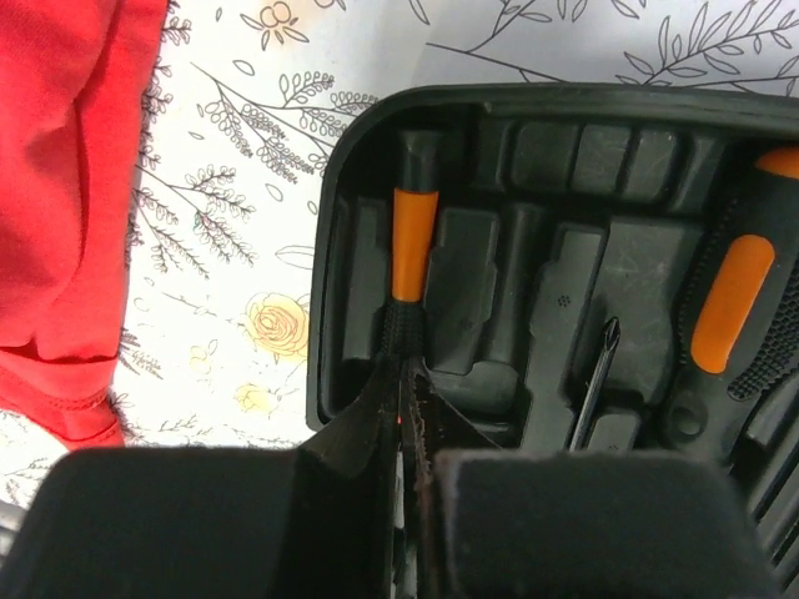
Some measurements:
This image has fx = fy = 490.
How far must the jaws travel forward to reach the level of the red cloth at (76, 59) in m?
about 0.042 m

Which way is the red cloth at (76, 59), left or right of the gripper jaws?
left

Check the distance from my fingertips to the screwdriver at (739, 311). Give it in m.
about 0.090 m

In the direction the fingers point, how far is the tool case at (583, 199) ahead of the jaws in m?
about 0.024 m

